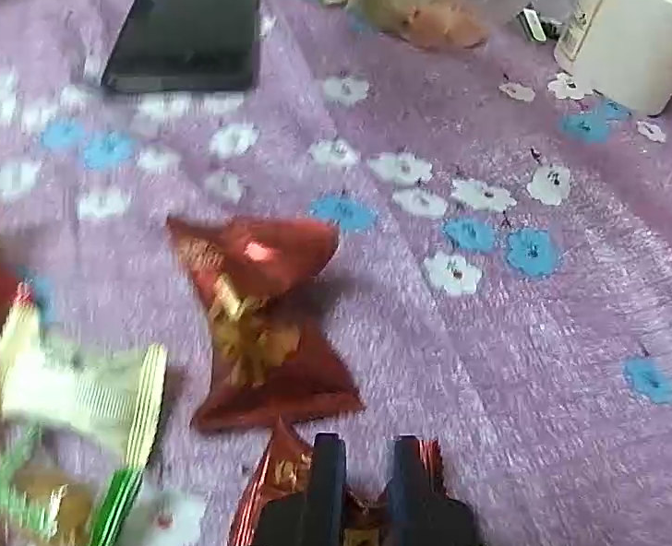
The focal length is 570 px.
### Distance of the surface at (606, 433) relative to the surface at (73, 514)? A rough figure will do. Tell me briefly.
distance from the surface at (73, 514) to the surface at (606, 433) is roughly 0.17 metres

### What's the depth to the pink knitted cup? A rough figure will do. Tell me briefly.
I can't find the pink knitted cup in this picture.

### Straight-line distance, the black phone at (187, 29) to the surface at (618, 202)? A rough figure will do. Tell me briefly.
The black phone at (187, 29) and the surface at (618, 202) are 0.24 metres apart.

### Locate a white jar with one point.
(641, 26)

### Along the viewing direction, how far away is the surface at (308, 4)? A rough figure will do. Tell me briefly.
The distance between the lens and the surface at (308, 4) is 0.33 metres.

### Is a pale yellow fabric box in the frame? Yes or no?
no

